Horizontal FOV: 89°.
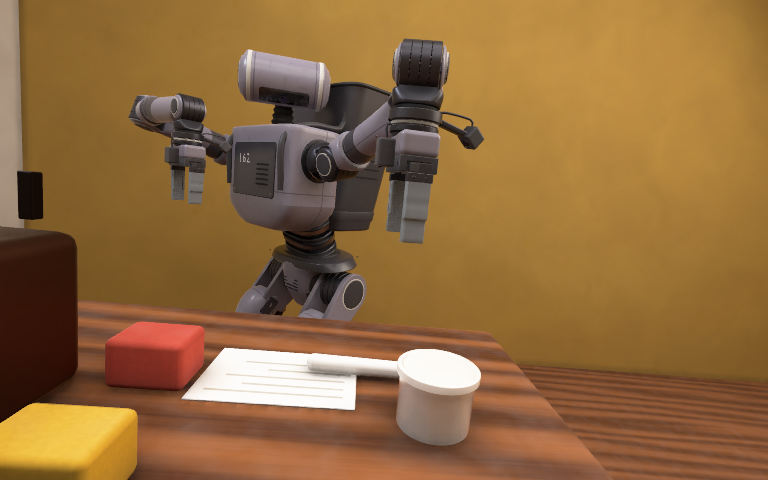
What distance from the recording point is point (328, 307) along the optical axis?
1.148 metres

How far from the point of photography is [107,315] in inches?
26.28

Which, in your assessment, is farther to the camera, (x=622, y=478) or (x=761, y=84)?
(x=761, y=84)

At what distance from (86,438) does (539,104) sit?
233.7cm

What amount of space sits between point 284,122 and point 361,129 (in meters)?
0.365

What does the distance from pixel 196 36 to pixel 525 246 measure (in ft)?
6.952

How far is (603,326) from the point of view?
2.359 meters

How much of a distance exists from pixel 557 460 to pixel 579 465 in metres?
0.021

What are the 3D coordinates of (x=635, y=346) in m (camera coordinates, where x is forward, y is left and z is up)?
(2.388, -1.544, -0.654)

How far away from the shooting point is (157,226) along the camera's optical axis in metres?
2.147

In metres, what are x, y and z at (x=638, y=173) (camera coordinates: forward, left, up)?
(2.237, -1.463, 0.382)

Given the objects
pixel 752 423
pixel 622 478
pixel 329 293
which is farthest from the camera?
pixel 752 423

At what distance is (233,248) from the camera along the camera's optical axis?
218.4cm

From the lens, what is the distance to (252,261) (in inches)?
86.61

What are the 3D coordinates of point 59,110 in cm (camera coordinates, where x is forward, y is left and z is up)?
(203.9, 170.1, 67.9)

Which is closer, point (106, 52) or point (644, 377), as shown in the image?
point (106, 52)

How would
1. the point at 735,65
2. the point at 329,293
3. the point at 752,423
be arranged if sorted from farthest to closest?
the point at 735,65 → the point at 752,423 → the point at 329,293

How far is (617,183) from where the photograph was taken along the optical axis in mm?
2239

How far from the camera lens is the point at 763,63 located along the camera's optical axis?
218.3cm

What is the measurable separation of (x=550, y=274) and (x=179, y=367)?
2210 millimetres

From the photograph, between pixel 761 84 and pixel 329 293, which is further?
pixel 761 84

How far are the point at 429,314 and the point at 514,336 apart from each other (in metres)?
0.537

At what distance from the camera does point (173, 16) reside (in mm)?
2002
